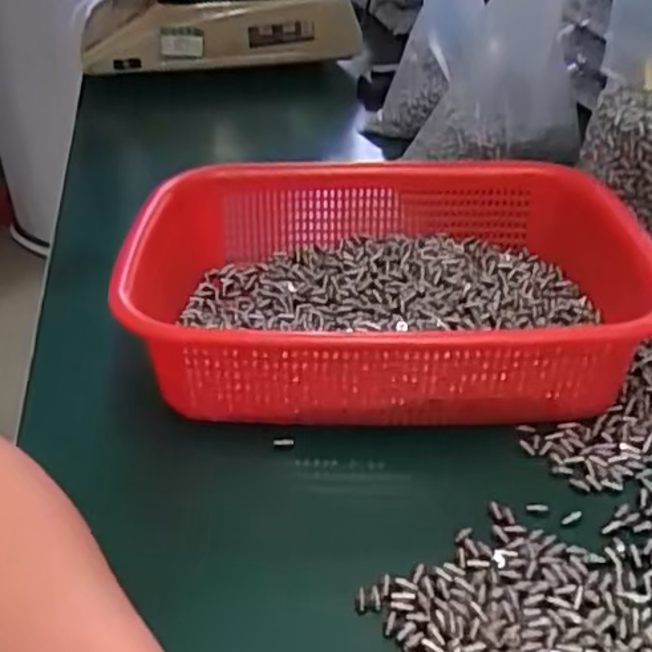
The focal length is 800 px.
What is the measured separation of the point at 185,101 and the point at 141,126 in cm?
9.6

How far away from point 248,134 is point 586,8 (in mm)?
421

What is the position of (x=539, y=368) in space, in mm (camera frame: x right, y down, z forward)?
(104, 21, 390)

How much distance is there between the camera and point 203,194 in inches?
21.45

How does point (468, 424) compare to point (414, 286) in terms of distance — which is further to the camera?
point (414, 286)

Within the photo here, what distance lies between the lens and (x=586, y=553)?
0.351 m

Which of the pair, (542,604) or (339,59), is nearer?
(542,604)

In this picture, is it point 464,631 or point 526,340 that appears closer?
point 464,631

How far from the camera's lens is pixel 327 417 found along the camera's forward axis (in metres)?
0.428

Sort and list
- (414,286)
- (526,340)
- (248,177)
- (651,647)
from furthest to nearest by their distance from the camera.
1. (248,177)
2. (414,286)
3. (526,340)
4. (651,647)

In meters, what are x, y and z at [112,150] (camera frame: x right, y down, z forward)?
(-0.296, -0.243, 1.092)

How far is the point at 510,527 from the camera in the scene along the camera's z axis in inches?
14.33

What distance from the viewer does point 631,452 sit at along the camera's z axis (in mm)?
404

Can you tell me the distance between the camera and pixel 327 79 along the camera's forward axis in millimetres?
1074

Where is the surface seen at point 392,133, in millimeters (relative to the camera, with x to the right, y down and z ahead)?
(69, -201, 830)

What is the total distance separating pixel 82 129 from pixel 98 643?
94.4 centimetres

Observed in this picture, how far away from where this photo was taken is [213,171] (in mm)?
539

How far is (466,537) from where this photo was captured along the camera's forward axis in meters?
0.359

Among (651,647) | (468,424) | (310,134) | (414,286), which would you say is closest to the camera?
(651,647)

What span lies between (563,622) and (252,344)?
0.580 feet

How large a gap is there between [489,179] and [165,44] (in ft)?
2.050

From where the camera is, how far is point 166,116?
1.031m

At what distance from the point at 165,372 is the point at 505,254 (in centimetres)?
25.7
